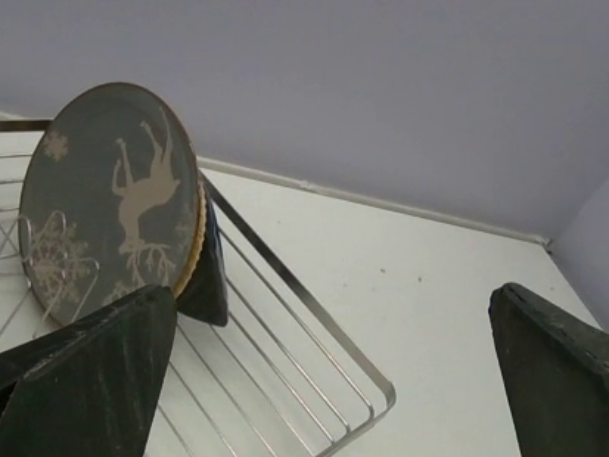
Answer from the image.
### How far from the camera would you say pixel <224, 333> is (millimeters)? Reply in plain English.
The camera sees pixel <224, 333> at a depth of 587 millimeters.

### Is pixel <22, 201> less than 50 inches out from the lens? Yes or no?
Yes.

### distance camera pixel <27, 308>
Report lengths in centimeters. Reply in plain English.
Pixel <27, 308> sits 52.2 centimeters from the camera.

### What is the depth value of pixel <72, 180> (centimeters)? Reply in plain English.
Pixel <72, 180> has a depth from the camera of 51.6 centimeters.

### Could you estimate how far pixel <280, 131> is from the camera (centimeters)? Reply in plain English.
The estimated depth of pixel <280, 131> from the camera is 83.9 centimeters.

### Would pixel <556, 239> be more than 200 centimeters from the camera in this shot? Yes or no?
No.

